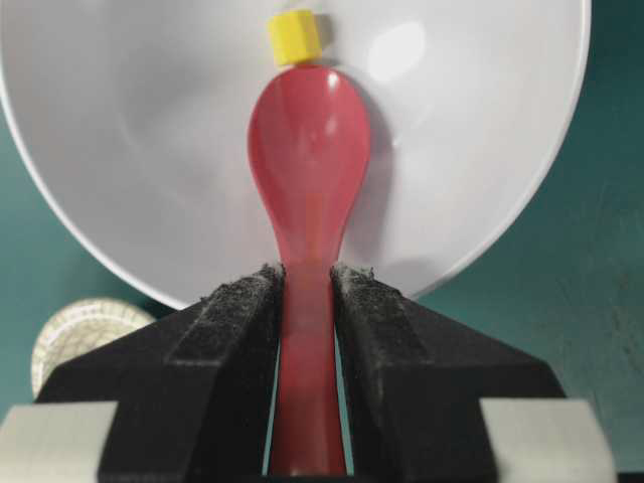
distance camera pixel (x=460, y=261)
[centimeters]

Approximately 16.9 centimeters.

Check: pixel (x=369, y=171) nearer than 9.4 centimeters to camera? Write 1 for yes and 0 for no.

0

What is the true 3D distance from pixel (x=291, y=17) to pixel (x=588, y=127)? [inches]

Roughly 4.0 inches.

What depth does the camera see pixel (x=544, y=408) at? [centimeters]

Around 7.9 centimeters.

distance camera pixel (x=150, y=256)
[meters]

That's 0.189 meters.

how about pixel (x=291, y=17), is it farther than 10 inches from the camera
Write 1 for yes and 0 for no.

0

